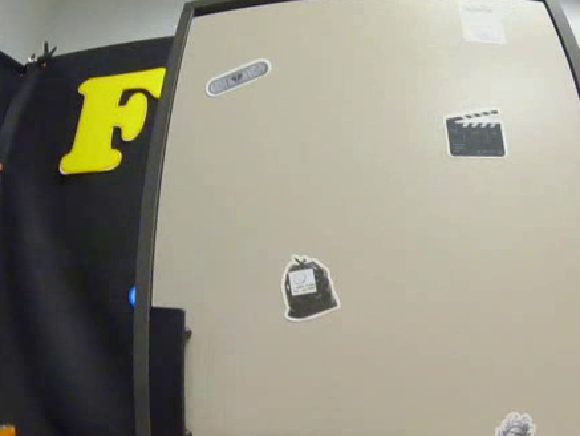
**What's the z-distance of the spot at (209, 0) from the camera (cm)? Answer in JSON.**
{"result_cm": 36.4}

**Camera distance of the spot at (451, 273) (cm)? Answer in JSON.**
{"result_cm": 22.7}

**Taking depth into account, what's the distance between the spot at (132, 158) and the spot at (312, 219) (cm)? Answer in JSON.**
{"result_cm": 72.9}

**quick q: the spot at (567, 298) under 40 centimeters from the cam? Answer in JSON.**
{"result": true}

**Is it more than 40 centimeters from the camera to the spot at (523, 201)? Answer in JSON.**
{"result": false}

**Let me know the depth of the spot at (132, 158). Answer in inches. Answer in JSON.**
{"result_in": 34.7}

